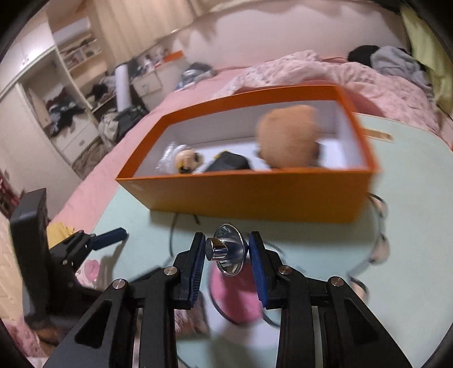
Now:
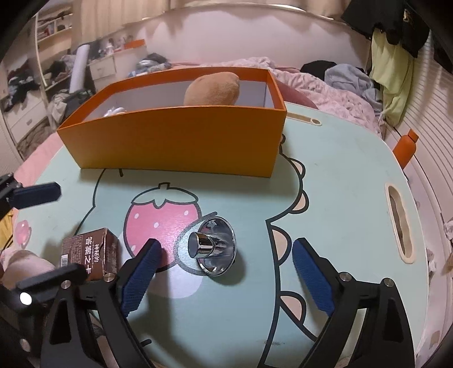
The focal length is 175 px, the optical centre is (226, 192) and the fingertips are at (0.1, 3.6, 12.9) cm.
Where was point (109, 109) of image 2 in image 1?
[170, 146]
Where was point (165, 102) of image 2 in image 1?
[227, 131]
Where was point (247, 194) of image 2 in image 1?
[331, 245]
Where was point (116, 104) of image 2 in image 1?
[175, 137]
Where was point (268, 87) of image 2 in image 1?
[338, 108]
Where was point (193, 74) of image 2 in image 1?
[255, 100]
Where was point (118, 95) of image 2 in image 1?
[174, 127]
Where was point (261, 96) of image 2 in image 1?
[329, 116]
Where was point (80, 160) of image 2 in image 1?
[147, 203]
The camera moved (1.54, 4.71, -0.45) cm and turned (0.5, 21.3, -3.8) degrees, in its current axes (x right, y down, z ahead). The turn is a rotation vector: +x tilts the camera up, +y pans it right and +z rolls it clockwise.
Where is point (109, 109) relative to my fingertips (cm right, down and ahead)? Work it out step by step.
Match in image 1: (170, 146)
Lens distortion: too large to triangulate
Depth by eye: about 19.0 cm
Right of the camera: about -16.8 cm
Down from the camera: about -11.9 cm
Offset = (right, down, depth) - fingertips = (-16.8, -11.9, 19.0) - (0.1, 3.6, 12.9) = (-16.9, -15.5, 6.1) cm
Between the fingers? no
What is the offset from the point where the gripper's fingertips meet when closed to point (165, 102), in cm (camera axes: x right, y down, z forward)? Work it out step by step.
Match in image 1: (227, 131)
Lens distortion: too large to triangulate
Depth by eye: about 21.9 cm
Right of the camera: about -8.8 cm
Down from the camera: about -13.2 cm
Offset = (right, down, depth) - fingertips = (-8.8, -13.2, 21.9) - (0.1, 3.6, 12.9) = (-8.9, -16.8, 9.0) cm
Between the fingers? no
